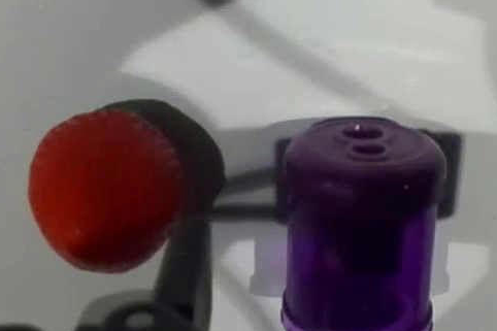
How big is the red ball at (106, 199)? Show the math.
True span ~ 4.4 cm
Edge pixels: (106, 110), (106, 272)
Span in the image = 272 - 110 = 162 px
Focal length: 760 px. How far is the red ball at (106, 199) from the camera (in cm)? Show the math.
Depth = focal length * true span / span in the image = 760 * 4.4 / 162 = 20.6 cm
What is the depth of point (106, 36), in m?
0.221
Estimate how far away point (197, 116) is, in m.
0.231
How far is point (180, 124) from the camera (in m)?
0.232
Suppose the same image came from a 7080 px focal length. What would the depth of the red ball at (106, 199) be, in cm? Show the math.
Depth = focal length * true span / span in the image = 7080 * 4.4 / 162 = 192.3 cm
